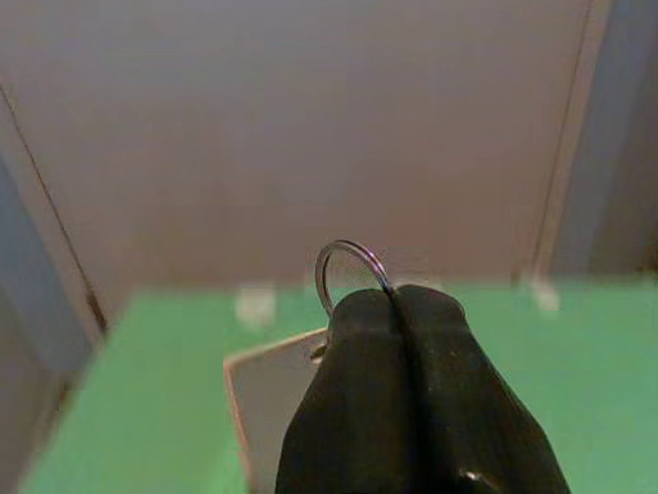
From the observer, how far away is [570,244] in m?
1.020

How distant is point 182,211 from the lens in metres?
0.855

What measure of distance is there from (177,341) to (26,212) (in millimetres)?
587

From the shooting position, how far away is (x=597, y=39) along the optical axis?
80.5cm

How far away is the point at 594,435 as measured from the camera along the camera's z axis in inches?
11.77

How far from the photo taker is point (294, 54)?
746mm

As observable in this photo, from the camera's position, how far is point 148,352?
364mm

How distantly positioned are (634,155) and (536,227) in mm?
212

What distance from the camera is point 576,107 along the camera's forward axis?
0.859 meters

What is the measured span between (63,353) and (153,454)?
2.503ft

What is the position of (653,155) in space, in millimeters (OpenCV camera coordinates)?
(598, -168, 944)

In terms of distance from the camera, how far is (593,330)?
1.224ft

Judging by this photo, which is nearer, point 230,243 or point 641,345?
point 641,345

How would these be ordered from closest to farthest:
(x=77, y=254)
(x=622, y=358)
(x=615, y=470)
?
(x=615, y=470), (x=622, y=358), (x=77, y=254)

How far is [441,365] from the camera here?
0.068 metres

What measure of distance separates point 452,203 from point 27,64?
66.4 cm

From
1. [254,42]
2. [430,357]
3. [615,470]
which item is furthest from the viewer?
[254,42]

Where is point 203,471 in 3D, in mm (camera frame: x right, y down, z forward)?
(-69, 124, 287)

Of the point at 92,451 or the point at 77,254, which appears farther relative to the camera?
the point at 77,254

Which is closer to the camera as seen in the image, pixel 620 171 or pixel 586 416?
pixel 586 416

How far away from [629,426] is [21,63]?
0.783m

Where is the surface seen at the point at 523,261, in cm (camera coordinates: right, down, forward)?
(38.5, 2.8, 102.0)

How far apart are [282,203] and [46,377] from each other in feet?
1.765
